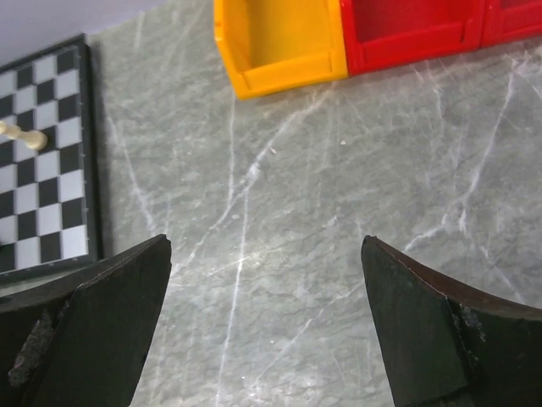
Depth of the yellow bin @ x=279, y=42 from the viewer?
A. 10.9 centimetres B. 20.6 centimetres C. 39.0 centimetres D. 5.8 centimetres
C
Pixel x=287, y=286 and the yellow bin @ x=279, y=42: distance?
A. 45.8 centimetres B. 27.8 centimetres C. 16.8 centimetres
B
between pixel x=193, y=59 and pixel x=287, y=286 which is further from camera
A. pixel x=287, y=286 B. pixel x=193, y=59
B
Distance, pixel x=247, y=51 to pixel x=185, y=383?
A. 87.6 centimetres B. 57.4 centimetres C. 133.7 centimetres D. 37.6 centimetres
D
